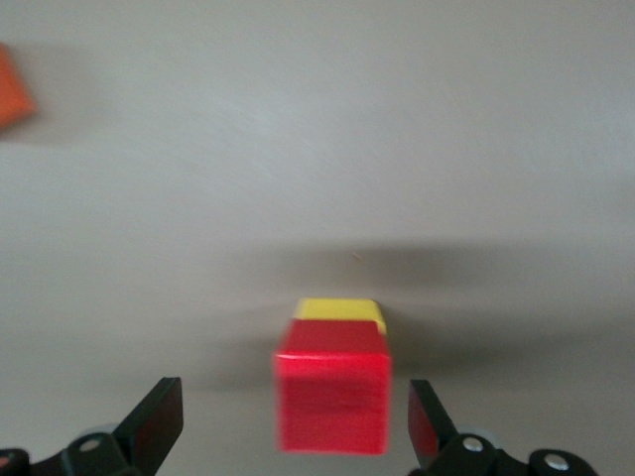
Now find how far the spot at pixel 203,372 is from the red block at 333,396. Report lengths in cm. Number only.

14

How far does the camera sit from the red block at 333,396 in cm? Number only.

18

How far back from the lens is the spot at pixel 372,383 in cm? Number only.

18

Depth to the spot at pixel 325,261, please. Report lengths in cm. Number only.

26

